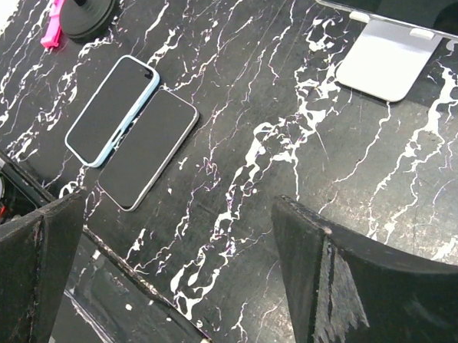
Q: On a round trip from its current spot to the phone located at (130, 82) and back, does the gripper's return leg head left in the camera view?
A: no
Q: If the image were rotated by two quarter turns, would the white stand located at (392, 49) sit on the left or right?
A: left
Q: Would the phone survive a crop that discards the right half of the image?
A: yes
